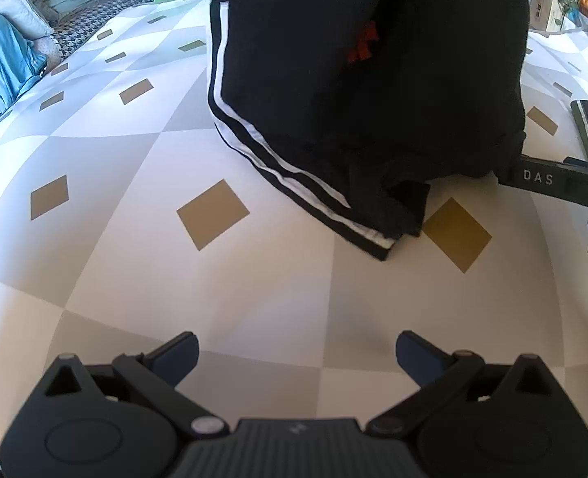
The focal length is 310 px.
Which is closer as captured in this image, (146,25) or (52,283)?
(52,283)

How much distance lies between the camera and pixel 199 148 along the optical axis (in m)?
0.246

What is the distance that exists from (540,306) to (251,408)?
0.643 ft

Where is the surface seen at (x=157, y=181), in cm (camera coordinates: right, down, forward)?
(-11.1, -4.8, 22.8)

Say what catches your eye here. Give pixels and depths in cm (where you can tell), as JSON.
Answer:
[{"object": "dark bar marked DAS", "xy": [552, 178], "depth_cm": 13.0}, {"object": "blue cloth", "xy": [0, 76]}, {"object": "chequered table cover", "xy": [135, 268], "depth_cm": 18.3}]

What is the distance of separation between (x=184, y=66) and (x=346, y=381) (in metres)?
0.405

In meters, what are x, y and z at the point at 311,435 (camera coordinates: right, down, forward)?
(0.003, 0.040, 0.053)

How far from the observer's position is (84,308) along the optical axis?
0.161 m

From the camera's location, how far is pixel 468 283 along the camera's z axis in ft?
0.548

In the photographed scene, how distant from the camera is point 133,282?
17.7 cm

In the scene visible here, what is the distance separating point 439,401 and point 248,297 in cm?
12.7

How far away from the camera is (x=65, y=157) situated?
0.816 feet

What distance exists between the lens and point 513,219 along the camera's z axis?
0.622ft

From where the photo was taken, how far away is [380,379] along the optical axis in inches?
5.65

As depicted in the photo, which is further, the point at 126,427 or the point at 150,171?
the point at 150,171

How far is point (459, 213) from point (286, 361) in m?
0.154

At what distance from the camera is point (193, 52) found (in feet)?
1.291

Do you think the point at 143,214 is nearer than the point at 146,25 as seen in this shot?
Yes
